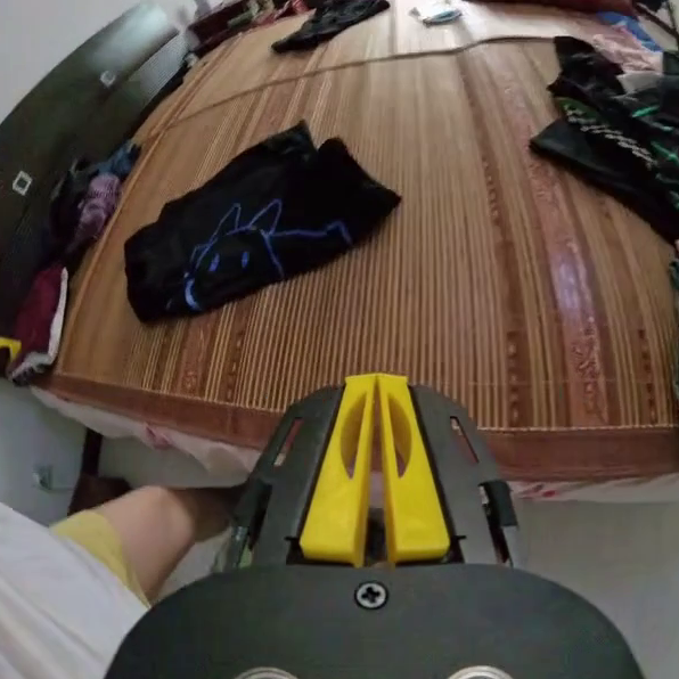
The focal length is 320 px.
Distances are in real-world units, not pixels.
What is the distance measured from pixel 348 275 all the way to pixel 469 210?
0.288 metres

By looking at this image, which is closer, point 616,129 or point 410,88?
point 616,129

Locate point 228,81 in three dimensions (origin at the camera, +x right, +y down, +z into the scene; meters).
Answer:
(-0.597, -1.297, 1.267)

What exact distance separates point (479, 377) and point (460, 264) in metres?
0.219

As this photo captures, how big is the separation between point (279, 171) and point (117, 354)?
0.686 m

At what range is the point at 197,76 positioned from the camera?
1.543m

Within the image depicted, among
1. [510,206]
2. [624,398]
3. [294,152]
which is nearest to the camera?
[624,398]

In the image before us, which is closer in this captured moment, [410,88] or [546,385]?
[546,385]

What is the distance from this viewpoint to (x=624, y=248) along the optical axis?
435mm

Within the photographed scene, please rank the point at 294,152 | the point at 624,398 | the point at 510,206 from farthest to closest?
the point at 294,152, the point at 510,206, the point at 624,398

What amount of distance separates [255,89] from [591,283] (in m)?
1.426

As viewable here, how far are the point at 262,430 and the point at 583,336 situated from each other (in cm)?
60.2

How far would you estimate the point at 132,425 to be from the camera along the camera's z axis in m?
0.756

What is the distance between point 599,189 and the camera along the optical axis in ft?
1.592

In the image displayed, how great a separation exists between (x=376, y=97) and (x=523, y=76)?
464 mm

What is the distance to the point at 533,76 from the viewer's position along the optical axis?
649 mm

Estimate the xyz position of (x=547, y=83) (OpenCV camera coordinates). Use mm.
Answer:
(586, -754, 623)

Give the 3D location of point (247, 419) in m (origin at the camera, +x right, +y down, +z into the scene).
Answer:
(-0.185, 0.159, 0.615)

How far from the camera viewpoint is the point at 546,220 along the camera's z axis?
51.2 centimetres

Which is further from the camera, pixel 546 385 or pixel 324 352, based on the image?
pixel 324 352

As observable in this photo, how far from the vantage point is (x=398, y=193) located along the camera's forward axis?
2.184 ft

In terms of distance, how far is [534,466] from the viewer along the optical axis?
394mm

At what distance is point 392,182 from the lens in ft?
2.233
